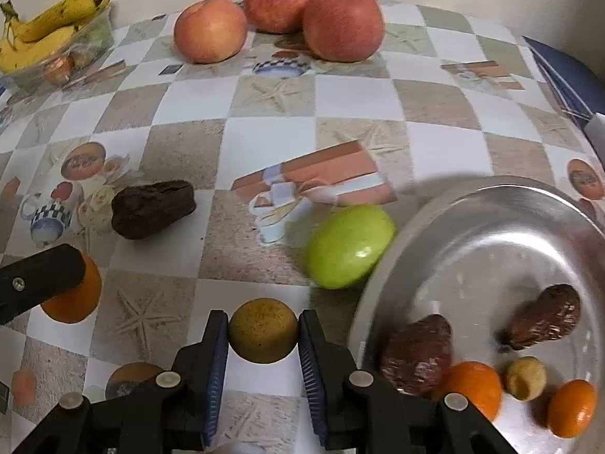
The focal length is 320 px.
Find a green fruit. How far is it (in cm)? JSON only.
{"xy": [343, 249], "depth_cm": 14.6}
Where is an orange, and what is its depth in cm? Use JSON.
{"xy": [74, 303], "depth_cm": 12.4}
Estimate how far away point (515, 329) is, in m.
0.129
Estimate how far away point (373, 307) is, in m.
0.133
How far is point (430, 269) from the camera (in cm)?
15.9
